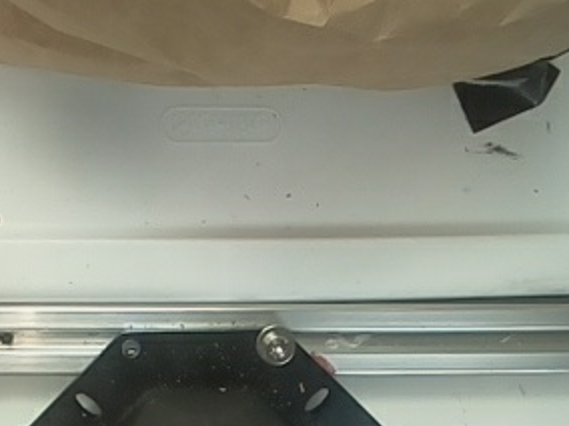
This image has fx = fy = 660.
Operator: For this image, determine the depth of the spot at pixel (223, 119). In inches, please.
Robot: 10.7 in.
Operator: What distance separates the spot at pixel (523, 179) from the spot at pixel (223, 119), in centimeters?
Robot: 12.7 cm.
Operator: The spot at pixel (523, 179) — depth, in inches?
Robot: 11.7 in.
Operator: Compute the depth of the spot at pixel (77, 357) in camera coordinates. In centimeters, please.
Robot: 25.6 cm.
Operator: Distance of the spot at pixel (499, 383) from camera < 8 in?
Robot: No.
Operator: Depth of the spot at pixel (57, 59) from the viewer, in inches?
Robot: 8.2 in.
